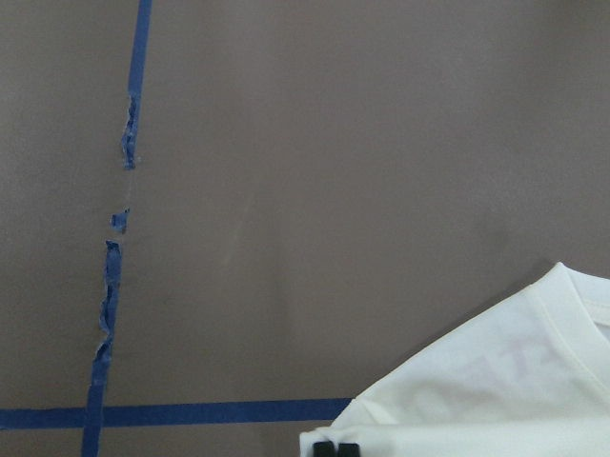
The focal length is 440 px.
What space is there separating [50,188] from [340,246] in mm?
185

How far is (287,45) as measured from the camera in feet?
1.019

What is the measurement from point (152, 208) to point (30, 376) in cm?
11.3

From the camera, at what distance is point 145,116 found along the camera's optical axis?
294 millimetres

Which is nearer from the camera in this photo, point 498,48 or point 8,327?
point 8,327

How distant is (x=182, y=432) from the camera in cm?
22.5

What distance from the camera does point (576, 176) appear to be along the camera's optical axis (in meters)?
0.266

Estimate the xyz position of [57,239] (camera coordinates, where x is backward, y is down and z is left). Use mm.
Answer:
(-266, 5, 149)

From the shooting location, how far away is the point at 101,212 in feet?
0.887

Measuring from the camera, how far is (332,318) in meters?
0.242

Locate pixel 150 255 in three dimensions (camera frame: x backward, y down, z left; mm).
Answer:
(-259, 14, 91)

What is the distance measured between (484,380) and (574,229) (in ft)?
0.339

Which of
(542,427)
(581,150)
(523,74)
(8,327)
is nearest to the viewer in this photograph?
(542,427)

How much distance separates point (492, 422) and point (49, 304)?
245 mm

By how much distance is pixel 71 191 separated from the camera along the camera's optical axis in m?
0.276

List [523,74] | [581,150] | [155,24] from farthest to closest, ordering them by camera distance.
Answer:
[155,24] → [523,74] → [581,150]

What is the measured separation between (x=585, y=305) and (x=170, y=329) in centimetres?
22.5

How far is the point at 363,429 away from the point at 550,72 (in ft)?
0.840

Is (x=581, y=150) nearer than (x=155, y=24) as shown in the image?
Yes

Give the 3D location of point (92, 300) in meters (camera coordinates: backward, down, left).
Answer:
(-0.251, 0.039, 0.121)

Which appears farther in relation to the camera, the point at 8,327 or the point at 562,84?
the point at 562,84

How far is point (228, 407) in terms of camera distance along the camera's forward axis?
228mm

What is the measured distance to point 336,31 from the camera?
1.027ft
